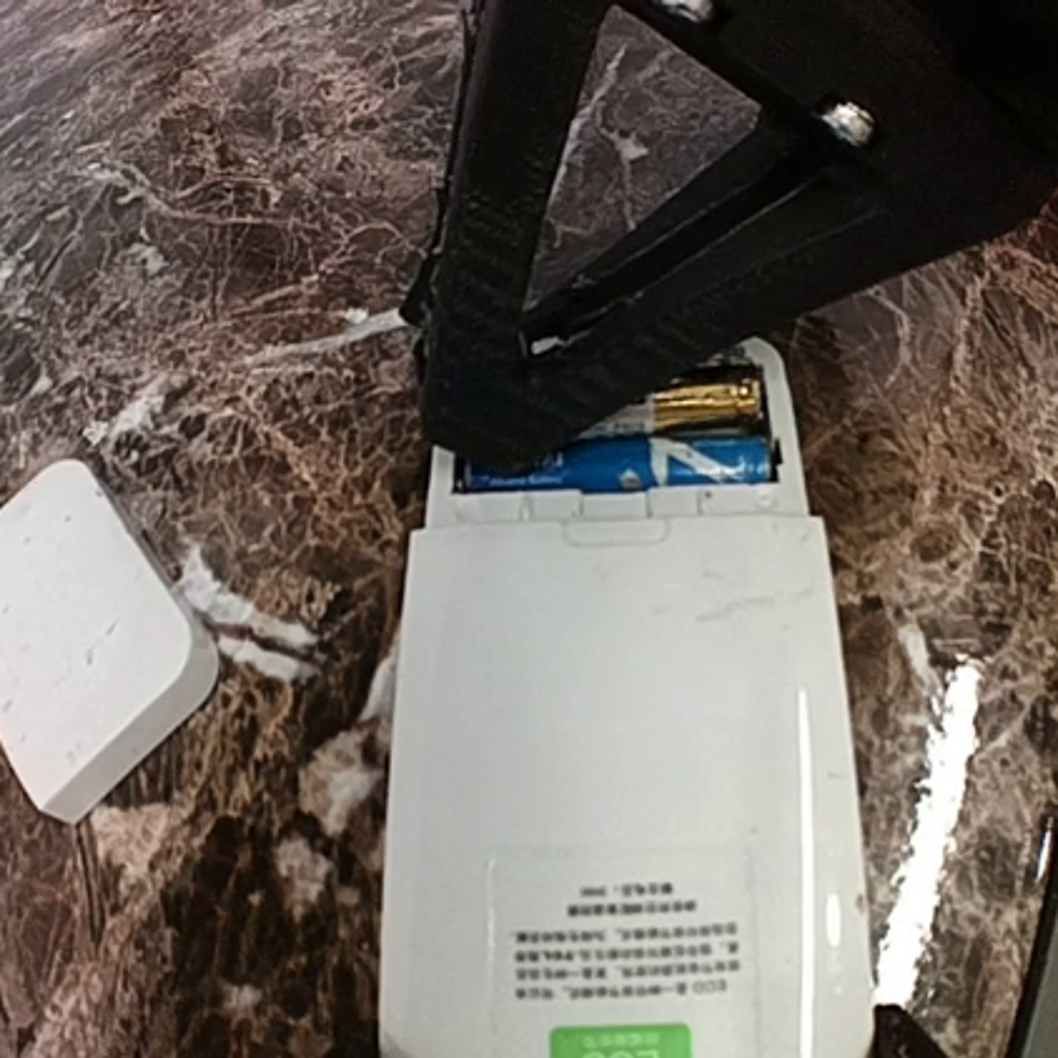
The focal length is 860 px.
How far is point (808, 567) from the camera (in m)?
0.105
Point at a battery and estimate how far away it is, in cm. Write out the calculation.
Location: (605, 465)
Edges: (466, 473), (769, 458)
Apparent size = √((769 − 466)² + (473 − 458)²) = 303 px
Real size ≈ 4.1 cm
Distance = focal length × real size ÷ apparent size = 860 × 4.1 ÷ 303 = 11.6 cm
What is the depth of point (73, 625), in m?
0.113
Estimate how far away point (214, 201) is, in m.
0.169
